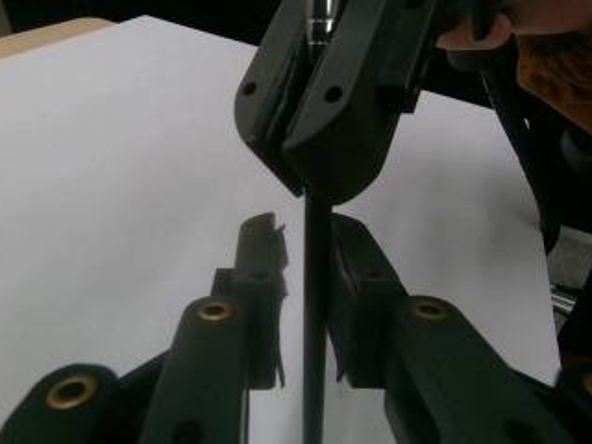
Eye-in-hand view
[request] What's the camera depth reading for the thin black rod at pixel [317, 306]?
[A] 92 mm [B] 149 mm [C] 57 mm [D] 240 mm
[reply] [A]
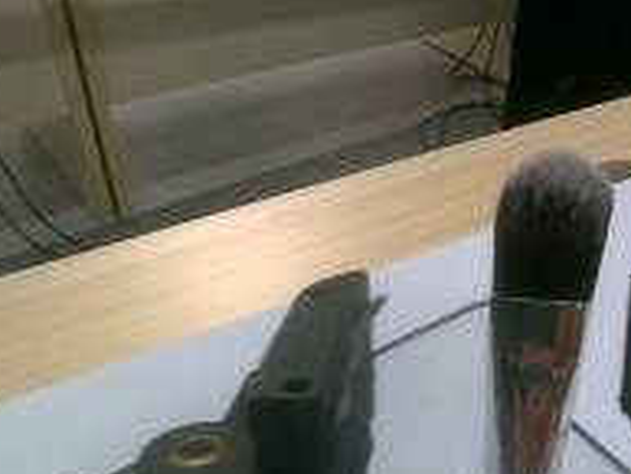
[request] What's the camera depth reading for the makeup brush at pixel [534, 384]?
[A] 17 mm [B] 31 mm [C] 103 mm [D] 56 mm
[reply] [C]
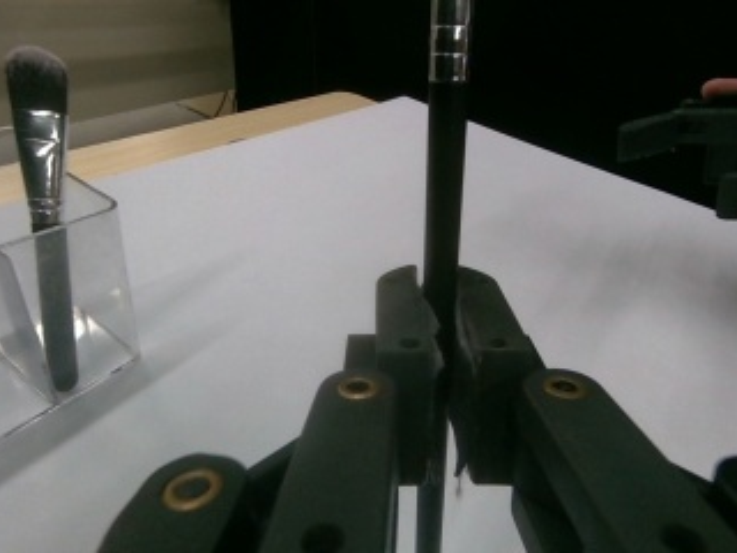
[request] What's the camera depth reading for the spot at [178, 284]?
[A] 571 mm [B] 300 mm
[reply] [B]
